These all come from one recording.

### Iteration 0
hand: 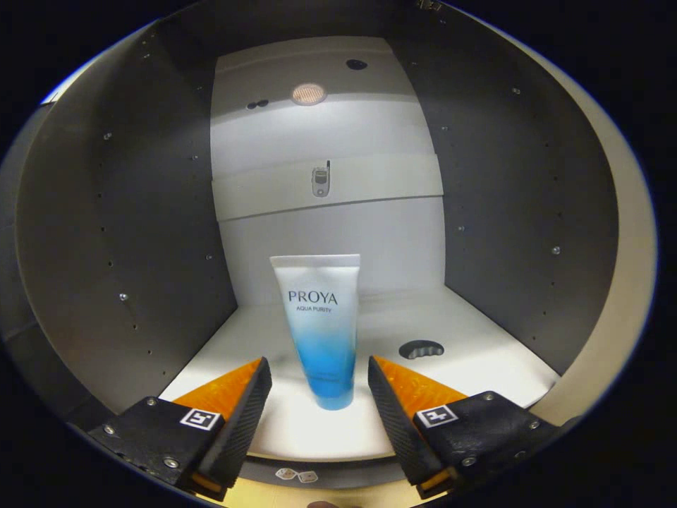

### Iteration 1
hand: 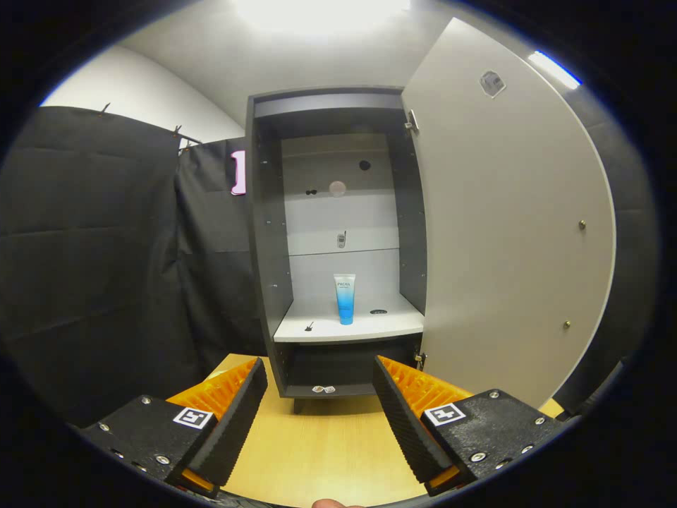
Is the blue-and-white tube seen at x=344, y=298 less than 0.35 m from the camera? no
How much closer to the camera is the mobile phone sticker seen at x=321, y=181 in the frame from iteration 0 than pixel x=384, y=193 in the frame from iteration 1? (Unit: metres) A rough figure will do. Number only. 0.40
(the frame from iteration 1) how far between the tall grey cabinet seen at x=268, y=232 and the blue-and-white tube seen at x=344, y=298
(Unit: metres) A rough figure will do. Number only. 0.25
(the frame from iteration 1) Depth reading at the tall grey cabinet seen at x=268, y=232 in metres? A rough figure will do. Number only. 0.49
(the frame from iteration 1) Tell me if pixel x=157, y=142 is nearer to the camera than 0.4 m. no
